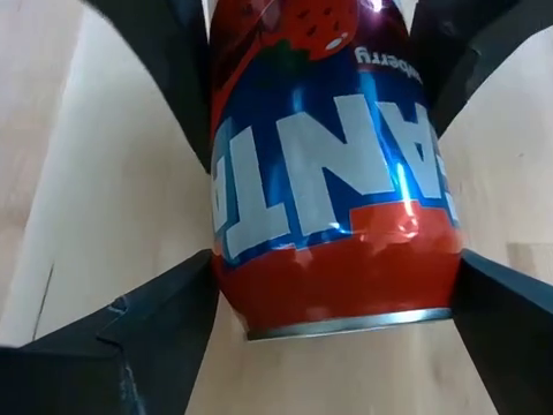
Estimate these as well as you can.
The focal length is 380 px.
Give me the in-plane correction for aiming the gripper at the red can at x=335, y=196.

0.4 cm left, 3.1 cm up

